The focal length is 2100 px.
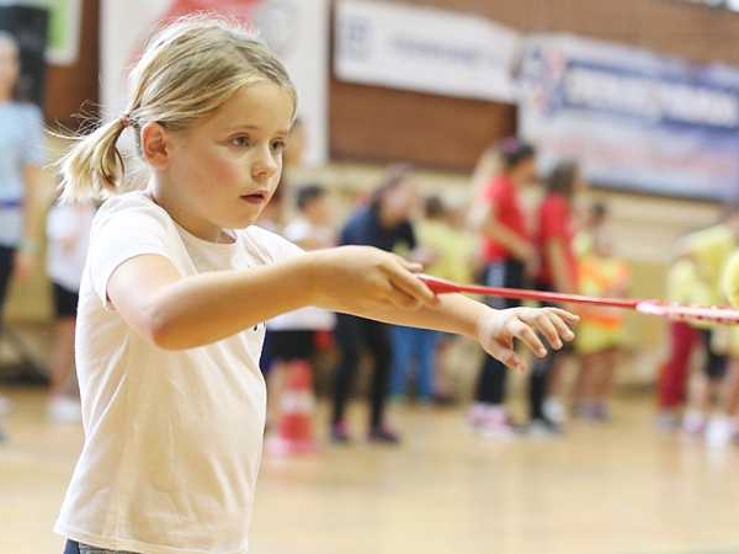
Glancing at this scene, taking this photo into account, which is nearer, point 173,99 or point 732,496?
point 173,99

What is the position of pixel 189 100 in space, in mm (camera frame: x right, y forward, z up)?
(-239, 2789, 235)

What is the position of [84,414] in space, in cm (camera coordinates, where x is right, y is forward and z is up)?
(-40, 294, -19)

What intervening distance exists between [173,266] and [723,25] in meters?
19.4

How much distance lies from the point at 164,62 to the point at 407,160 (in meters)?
15.0

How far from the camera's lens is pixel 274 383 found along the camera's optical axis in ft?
36.7

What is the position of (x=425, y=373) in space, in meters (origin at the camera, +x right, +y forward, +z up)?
(0.42, 15.83, -0.73)

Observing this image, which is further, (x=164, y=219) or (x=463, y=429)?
(x=463, y=429)

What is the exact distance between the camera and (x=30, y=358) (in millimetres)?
14654

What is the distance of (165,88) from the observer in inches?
113

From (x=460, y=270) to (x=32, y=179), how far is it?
22.6ft

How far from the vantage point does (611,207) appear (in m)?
19.8

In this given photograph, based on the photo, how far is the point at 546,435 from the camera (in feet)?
40.6

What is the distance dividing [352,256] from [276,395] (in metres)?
8.99

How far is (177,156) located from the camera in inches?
113

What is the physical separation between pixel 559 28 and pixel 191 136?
16581 mm

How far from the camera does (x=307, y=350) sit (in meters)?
10.5

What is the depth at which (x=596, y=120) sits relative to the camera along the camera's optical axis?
63.9ft

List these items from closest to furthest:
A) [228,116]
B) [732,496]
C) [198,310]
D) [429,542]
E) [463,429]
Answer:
[198,310] → [228,116] → [429,542] → [732,496] → [463,429]

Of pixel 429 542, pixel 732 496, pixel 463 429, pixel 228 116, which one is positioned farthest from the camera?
pixel 463 429

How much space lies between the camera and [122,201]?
9.33ft

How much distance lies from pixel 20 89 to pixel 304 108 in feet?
22.6
